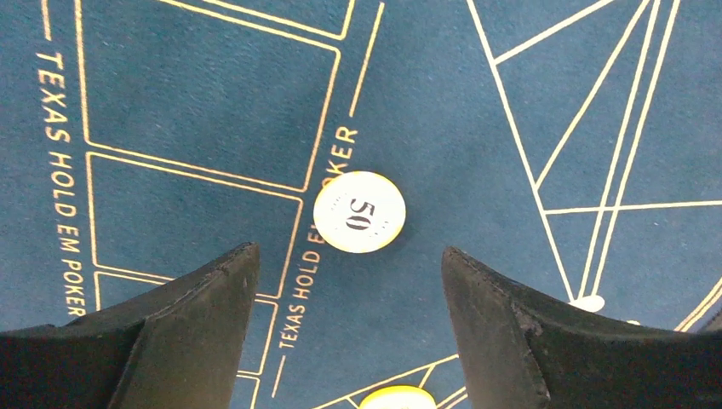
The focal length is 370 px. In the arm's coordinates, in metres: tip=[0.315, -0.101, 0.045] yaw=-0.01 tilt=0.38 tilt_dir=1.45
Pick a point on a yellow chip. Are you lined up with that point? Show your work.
Yellow chip: at (359, 208)
Spot straight below the gripper: (347, 229)
Offset right in the image ≈ 0.006 m
Offset up in the image ≈ 0.010 m
Image right, in the arm's axes = (cos(yaw), sin(yaw)) = (cos(-0.01), sin(-0.01)) = (1.000, -0.010)
Image up, in the arm's axes = (-sin(yaw), cos(yaw)) = (0.010, 1.000)
Move = offset right × image right + offset up × image up = 0.006 × (1.000, -0.010) + 0.010 × (0.010, 1.000) = (0.006, 0.010) m
New position = tip + move = (0.315, -0.101) + (0.006, 0.010) = (0.321, -0.091) m
Length of the move = √(0.006² + 0.010²) = 0.012 m
Lined up (within 0.02 m)? 0.012 < 0.02, so yes
